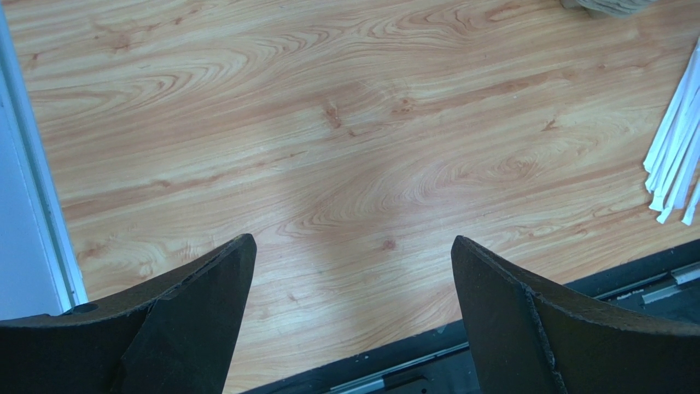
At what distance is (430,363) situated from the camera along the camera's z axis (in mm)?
437

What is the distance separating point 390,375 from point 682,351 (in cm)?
43.3

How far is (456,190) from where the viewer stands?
44.6cm

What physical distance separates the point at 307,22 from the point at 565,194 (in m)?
0.395

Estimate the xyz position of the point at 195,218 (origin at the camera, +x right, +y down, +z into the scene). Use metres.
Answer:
(-0.185, 0.021, 0.410)

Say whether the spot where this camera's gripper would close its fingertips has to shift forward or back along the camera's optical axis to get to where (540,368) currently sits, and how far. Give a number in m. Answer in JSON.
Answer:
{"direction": "back", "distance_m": 0.070}

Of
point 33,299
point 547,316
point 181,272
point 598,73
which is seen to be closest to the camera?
point 547,316

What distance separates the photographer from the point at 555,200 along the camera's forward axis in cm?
46.1

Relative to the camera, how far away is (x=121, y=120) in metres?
0.403

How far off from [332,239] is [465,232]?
0.548 feet

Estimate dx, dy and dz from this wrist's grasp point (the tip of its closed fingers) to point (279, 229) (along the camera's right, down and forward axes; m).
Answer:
(-0.089, 0.015, 0.271)

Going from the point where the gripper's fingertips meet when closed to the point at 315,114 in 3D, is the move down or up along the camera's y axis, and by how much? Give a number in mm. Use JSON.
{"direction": "up", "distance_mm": 122}

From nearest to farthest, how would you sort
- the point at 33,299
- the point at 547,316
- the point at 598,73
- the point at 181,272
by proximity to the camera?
1. the point at 547,316
2. the point at 181,272
3. the point at 33,299
4. the point at 598,73

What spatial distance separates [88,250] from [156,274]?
3.10 inches

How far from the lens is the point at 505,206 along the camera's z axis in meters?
0.453

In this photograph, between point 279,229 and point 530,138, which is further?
point 530,138

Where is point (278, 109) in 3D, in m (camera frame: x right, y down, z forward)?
(-0.092, -0.109, 0.423)

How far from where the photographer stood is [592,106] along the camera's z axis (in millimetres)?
469

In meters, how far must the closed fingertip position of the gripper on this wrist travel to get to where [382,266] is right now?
0.293

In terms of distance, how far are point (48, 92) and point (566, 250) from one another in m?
0.652

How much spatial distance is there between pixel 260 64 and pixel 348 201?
194 millimetres

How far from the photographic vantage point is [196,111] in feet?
1.354

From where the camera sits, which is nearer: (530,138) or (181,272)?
(181,272)

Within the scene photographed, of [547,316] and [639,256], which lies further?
[639,256]

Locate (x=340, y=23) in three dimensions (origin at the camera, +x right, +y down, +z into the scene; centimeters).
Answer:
(-1.7, -21.8, 43.4)

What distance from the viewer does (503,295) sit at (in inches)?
3.83

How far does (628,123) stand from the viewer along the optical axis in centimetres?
47.5
